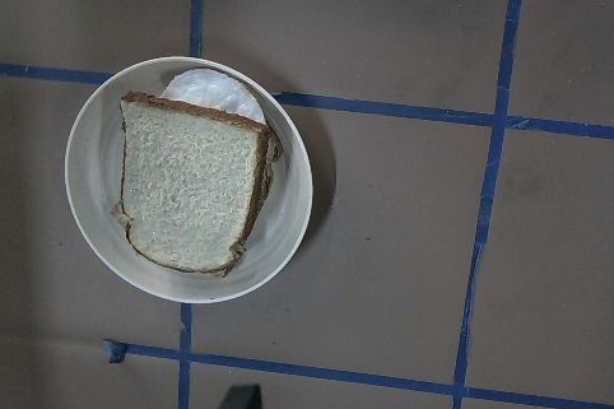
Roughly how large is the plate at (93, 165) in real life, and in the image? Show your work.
Physical size ≈ 19.8 cm
Opposite edges: (65, 180), (311, 180)
Size in the image = 311 - 65 = 246 px
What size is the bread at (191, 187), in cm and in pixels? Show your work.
Physical size ≈ 11.1 cm
Opposite edges: (122, 173), (262, 203)
Size in the image = √((262 - 122)² + (203 - 173)²) = 143 px
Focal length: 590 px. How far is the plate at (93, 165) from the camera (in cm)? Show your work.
Depth = focal length · physical size / size in the image = 590 · 19.8 / 246 = 47.5 cm
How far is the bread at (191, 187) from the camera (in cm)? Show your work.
Depth = focal length · physical size / size in the image = 590 · 11.1 / 143 = 45.8 cm
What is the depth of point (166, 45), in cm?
47.6
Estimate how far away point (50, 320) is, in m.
0.53
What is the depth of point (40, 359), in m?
0.54
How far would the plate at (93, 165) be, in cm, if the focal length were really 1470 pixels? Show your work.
Depth = focal length · physical size / size in the image = 1470 · 19.8 / 246 = 118.3 cm
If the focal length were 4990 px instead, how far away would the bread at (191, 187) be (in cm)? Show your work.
Depth = focal length · physical size / size in the image = 4990 · 11.1 / 143 = 387.3 cm
